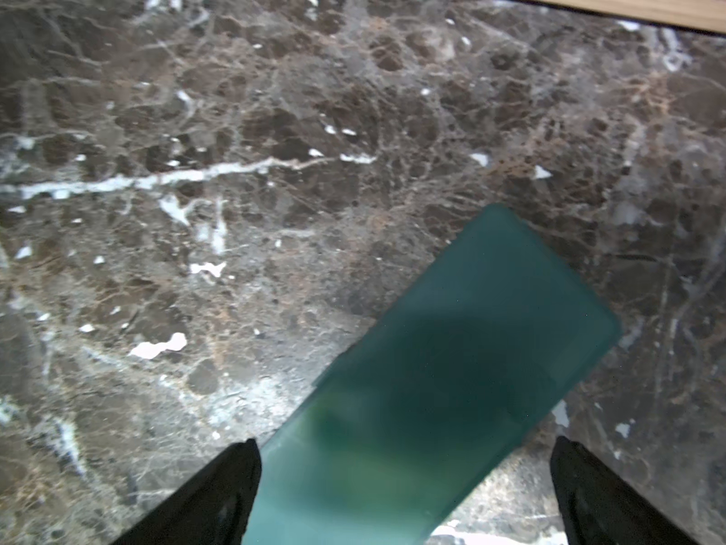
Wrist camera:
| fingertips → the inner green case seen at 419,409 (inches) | 2 |
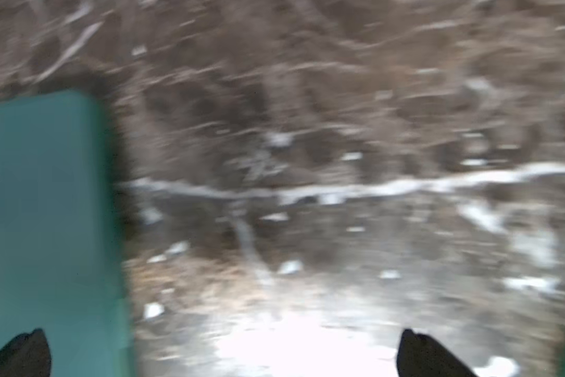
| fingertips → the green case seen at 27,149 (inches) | 5 |
